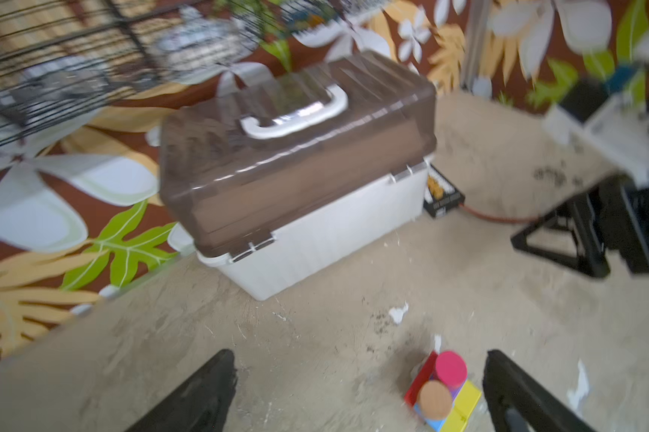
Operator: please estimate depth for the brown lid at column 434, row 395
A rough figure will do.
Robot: About 0.24 meters.
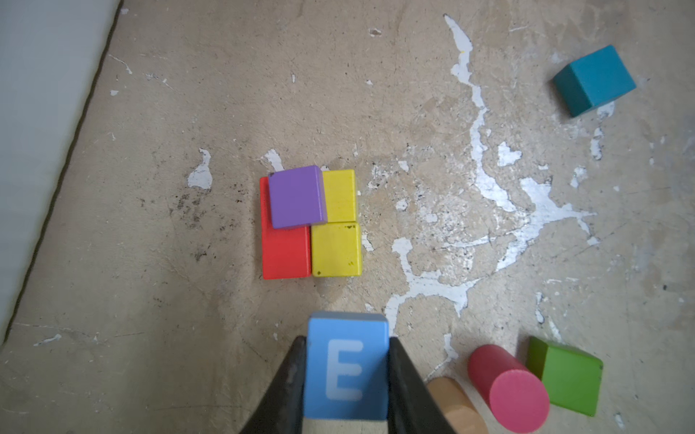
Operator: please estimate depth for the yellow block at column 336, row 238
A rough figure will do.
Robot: About 0.14 meters.
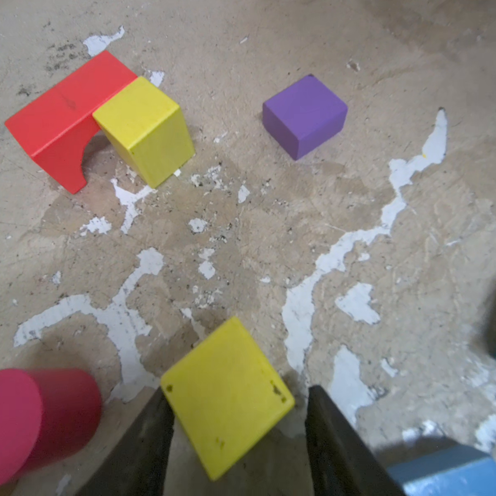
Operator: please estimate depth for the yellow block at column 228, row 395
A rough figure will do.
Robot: About 0.08 meters.
